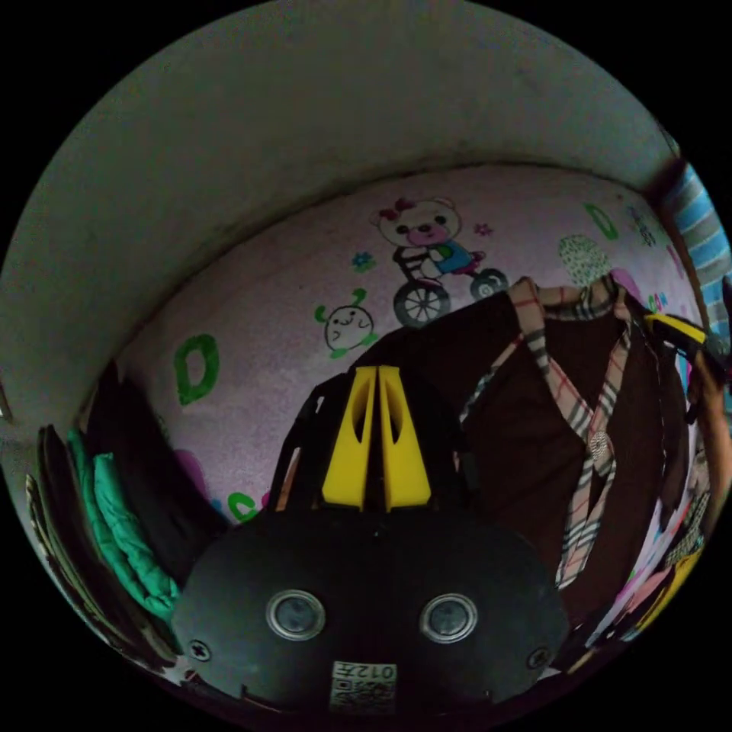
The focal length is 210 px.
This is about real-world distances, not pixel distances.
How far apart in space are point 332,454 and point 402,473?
0.026 m

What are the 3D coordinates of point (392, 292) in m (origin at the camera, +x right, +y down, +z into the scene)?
(0.026, -0.087, 0.225)

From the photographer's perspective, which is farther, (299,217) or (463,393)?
(299,217)

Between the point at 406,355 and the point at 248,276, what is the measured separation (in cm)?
24.3

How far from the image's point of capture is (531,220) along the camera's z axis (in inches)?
8.52

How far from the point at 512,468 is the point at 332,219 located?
0.382m

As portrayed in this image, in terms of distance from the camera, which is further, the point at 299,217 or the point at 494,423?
the point at 299,217

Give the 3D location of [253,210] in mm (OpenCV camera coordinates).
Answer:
(-169, -236, 231)

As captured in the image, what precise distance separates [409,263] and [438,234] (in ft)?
0.203

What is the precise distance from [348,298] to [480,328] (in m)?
0.147

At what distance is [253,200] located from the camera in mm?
215

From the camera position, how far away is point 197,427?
234 millimetres

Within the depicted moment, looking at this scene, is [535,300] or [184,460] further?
[184,460]

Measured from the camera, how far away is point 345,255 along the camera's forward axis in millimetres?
240

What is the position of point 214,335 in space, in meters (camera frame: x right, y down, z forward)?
(-0.215, -0.052, 0.250)

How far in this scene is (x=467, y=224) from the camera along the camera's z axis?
227 millimetres

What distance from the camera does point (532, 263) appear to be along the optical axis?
0.208m

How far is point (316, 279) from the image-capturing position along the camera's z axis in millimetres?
239

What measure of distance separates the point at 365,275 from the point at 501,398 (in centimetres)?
20.0

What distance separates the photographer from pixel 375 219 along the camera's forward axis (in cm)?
24.4

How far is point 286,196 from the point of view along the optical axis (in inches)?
9.23
